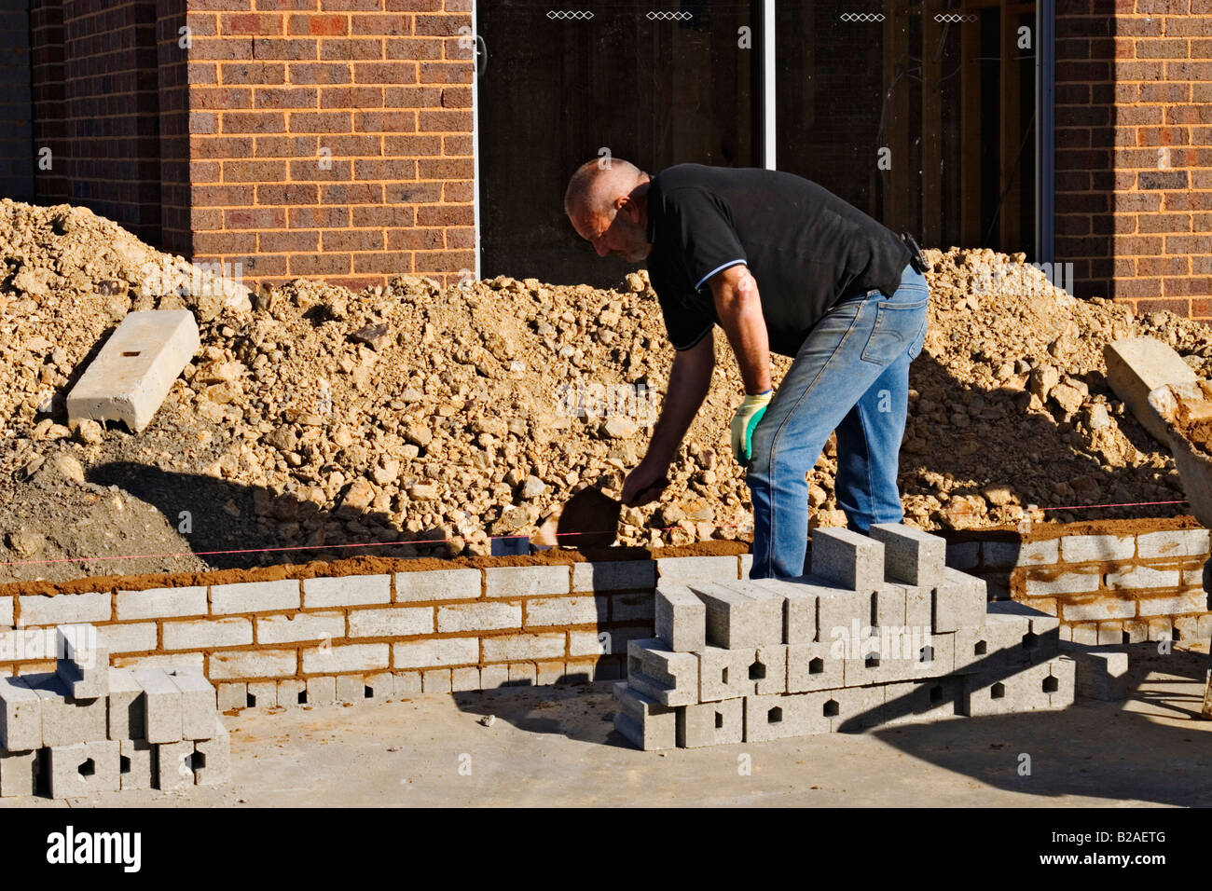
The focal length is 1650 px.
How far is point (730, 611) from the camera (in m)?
4.94
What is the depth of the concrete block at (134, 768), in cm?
461.7
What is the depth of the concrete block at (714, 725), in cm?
497.7
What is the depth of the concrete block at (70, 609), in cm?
514.8
